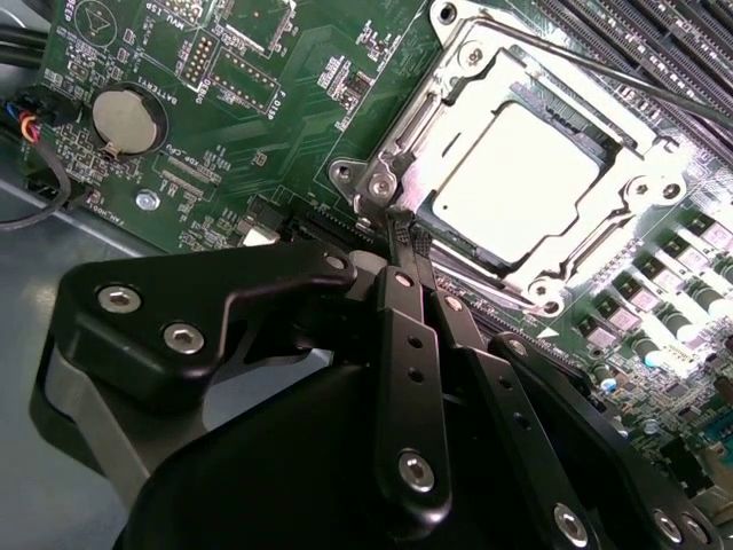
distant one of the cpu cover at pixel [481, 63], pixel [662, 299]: pixel [662, 299]
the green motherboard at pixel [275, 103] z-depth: 14.2 centimetres
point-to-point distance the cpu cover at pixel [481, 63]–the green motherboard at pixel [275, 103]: 6.3 centimetres
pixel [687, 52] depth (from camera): 12.8 centimetres
